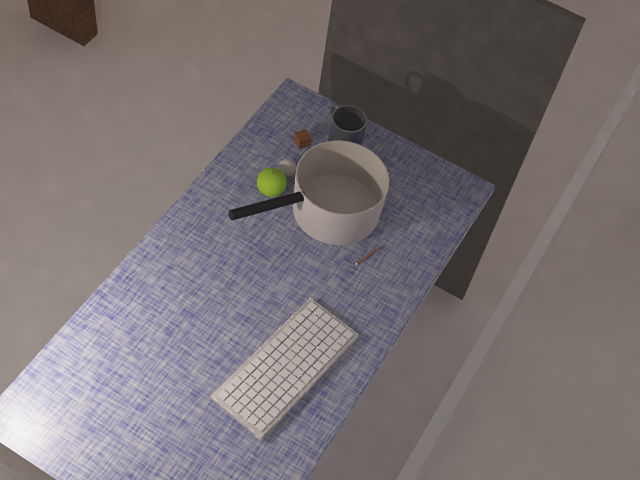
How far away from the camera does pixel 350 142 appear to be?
6.960 feet

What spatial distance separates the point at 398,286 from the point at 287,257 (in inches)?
9.57

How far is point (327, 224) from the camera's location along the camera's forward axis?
2.046m

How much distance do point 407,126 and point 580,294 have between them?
89.6 cm

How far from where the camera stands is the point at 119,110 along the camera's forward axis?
3.302m

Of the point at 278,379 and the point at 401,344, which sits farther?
the point at 401,344

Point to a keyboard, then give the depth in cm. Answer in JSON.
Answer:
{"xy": [284, 368], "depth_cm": 190.6}

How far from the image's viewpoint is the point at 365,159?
214.1 centimetres

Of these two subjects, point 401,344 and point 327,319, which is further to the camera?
point 401,344

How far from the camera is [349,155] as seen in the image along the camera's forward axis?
84.77 inches

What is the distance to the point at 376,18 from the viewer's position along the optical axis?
237.8cm

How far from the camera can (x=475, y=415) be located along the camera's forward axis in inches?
110.21

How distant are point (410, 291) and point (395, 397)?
2.701 feet

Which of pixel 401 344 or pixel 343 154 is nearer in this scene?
pixel 343 154

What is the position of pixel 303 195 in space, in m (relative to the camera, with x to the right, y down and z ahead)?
(-0.034, -0.093, 2.027)

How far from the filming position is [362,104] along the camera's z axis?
2625 millimetres

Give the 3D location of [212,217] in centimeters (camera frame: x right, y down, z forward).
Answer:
(-23.3, -4.9, 211.2)

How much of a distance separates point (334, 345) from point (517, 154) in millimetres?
806

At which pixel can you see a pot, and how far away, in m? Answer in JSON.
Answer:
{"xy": [333, 189], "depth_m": 2.184}
